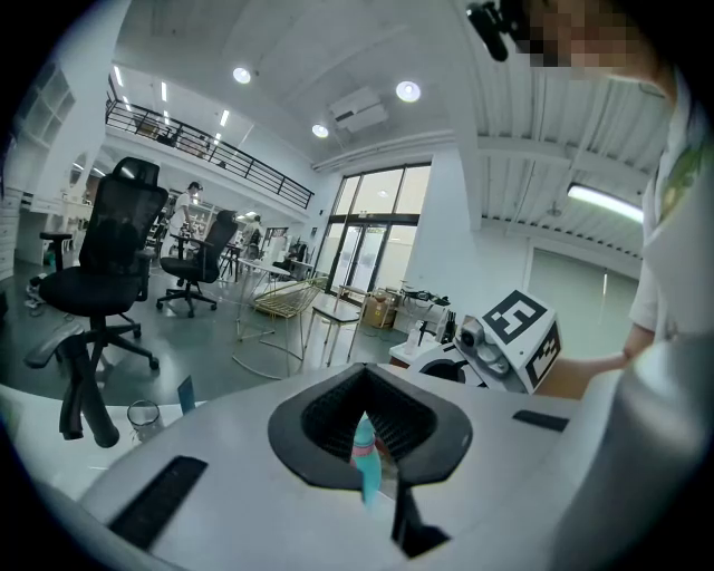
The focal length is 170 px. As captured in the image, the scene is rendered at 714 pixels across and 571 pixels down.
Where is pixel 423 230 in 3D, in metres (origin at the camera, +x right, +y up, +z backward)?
(1.338, 1.133, -3.338)

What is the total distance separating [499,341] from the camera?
0.13 m

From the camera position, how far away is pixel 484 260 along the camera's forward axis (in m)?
2.59

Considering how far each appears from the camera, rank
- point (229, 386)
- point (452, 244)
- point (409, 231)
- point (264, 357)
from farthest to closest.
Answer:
point (409, 231), point (452, 244), point (264, 357), point (229, 386)

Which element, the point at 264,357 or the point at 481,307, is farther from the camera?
the point at 481,307

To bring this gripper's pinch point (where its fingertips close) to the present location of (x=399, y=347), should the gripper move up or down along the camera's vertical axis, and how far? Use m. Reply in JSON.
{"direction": "down", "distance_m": 0.291}

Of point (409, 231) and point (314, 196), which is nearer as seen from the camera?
point (409, 231)

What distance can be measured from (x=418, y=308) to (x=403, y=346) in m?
2.15

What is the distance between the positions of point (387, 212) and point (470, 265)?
2.47 metres

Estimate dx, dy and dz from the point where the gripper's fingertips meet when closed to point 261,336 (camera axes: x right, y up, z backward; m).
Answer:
(-0.923, -0.436, -1.294)

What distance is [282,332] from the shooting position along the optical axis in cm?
164.3

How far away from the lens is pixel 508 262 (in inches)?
91.76

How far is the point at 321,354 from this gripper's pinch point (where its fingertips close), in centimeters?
155.0

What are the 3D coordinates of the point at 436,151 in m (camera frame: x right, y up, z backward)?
(1.881, 3.260, -3.280)

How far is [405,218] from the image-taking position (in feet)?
12.48

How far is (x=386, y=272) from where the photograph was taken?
3.96 m

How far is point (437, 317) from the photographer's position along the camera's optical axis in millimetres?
2669

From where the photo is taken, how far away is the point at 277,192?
4784 millimetres

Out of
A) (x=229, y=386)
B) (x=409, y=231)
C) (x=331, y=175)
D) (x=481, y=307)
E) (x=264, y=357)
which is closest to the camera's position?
(x=229, y=386)

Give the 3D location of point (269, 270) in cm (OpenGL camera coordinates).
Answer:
(-71.7, 10.7, -124.0)

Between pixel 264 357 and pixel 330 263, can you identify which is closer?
pixel 264 357

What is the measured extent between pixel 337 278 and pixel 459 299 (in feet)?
10.45

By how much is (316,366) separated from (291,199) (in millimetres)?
5713

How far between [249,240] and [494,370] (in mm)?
4582

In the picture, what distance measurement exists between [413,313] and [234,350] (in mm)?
2688

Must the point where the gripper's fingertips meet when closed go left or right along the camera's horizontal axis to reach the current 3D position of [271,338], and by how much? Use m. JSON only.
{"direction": "left", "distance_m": 0.833}

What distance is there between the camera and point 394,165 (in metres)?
4.19
